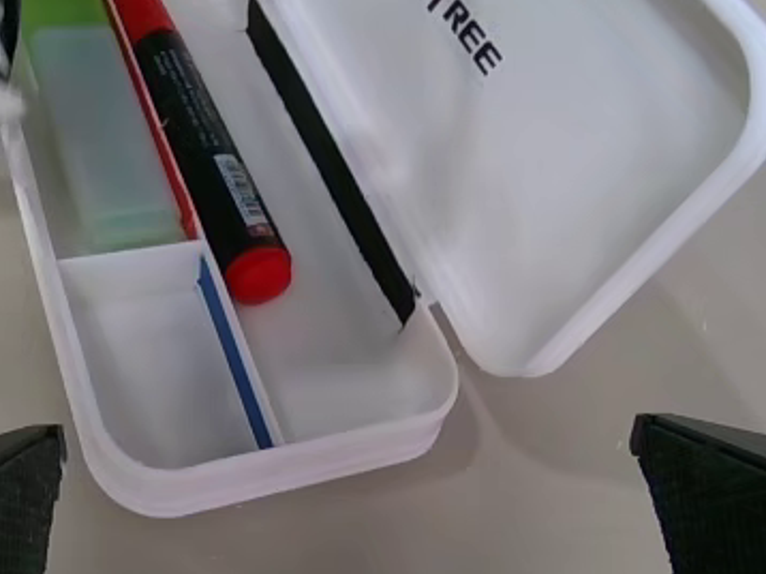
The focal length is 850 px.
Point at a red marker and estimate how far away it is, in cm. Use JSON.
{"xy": [240, 232], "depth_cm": 21.2}
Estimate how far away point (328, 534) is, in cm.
18.8
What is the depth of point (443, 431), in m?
0.210
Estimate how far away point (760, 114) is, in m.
0.147
